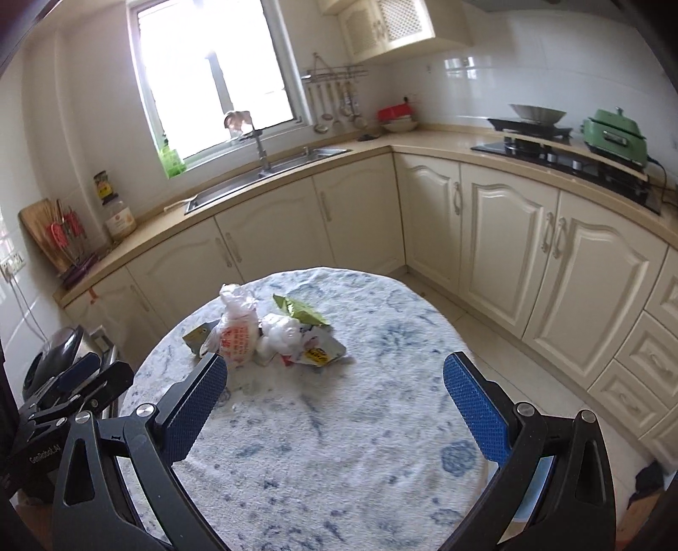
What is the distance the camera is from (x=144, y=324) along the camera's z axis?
0.950m

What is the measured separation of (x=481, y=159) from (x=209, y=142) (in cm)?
145.6

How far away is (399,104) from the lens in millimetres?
1530

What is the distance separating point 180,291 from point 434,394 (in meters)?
1.057

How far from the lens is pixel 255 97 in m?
1.318

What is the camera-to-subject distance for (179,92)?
1.066 metres

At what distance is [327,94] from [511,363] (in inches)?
71.36

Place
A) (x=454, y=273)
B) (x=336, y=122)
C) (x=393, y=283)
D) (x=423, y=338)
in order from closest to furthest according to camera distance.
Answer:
(x=423, y=338), (x=393, y=283), (x=454, y=273), (x=336, y=122)

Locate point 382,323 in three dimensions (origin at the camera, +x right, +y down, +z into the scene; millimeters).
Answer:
(71, 66, 372)

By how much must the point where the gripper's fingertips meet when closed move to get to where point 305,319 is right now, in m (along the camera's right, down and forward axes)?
(-0.040, 0.024, 0.245)

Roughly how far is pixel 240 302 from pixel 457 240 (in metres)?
0.994

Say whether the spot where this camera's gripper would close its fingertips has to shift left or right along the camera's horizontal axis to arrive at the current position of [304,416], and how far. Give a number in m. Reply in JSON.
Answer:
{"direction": "left", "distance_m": 0.035}

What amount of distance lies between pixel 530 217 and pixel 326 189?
0.820m

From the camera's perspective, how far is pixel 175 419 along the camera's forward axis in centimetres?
6.3

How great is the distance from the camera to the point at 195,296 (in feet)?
3.377

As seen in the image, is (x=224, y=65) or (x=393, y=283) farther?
(x=224, y=65)

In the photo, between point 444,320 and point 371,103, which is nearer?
point 444,320

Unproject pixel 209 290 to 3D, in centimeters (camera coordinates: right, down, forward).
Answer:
(-53.6, 5.6, 105.1)

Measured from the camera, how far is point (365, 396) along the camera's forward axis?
0.933 ft

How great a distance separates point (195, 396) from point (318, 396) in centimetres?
24.5

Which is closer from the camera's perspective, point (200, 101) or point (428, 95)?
point (200, 101)

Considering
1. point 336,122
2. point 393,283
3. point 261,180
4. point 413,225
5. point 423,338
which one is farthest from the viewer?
point 336,122

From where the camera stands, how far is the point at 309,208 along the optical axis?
1094 millimetres

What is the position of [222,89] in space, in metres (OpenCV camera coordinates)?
(-0.674, -1.148, 1.181)

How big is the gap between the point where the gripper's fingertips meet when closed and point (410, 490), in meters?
0.189

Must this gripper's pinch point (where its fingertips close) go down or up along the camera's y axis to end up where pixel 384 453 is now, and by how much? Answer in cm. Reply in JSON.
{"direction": "down", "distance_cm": 14.4}

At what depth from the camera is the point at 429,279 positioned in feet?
4.548
